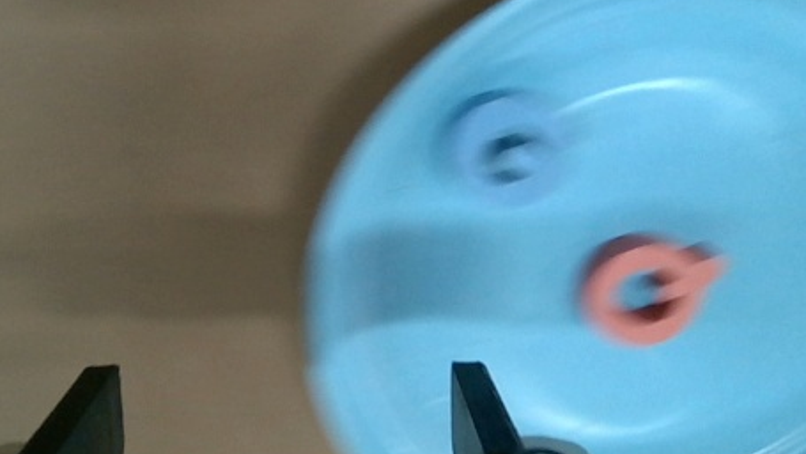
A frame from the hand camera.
Distance and direction, both horizontal and vertical, from the gripper's aim to the medium-blue plate located at <805, 62>?
5 in right, then 3 in up
